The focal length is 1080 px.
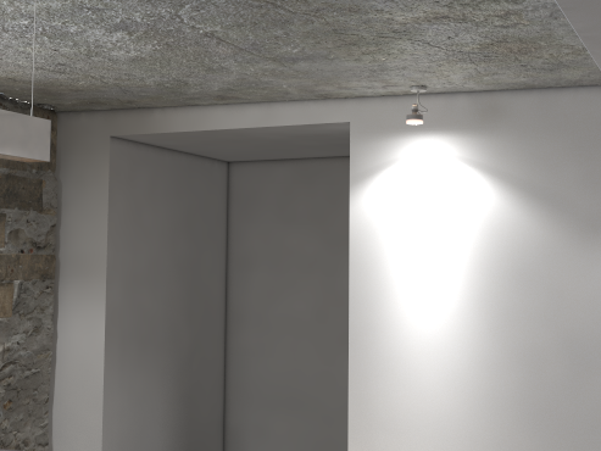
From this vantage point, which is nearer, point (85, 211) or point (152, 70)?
point (152, 70)

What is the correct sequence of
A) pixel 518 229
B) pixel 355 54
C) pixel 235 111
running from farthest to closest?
pixel 235 111
pixel 518 229
pixel 355 54

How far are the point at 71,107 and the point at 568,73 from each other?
252 cm

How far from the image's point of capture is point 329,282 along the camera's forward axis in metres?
6.51

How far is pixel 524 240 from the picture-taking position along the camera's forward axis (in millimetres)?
4714

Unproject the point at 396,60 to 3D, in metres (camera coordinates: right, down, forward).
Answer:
(0.37, -0.64, 4.13)

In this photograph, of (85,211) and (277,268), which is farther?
(277,268)

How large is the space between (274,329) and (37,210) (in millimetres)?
1800

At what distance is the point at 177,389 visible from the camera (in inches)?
243

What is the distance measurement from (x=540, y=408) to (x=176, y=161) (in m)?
2.58

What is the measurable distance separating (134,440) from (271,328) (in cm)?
122

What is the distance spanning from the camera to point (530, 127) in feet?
15.5

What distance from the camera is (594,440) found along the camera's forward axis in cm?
457

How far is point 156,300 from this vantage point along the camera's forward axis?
597 centimetres

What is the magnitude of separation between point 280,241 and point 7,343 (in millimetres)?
1947

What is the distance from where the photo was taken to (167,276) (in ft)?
20.0

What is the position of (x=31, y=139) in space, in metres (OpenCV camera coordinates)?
(-0.70, -0.23, 2.86)

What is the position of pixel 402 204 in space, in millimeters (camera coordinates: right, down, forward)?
(469, -98, 4934)

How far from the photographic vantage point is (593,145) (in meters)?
4.62

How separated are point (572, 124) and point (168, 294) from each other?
8.31 ft

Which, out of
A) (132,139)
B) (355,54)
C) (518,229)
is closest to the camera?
(355,54)

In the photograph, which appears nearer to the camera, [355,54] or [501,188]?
[355,54]

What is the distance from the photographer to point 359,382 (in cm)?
498
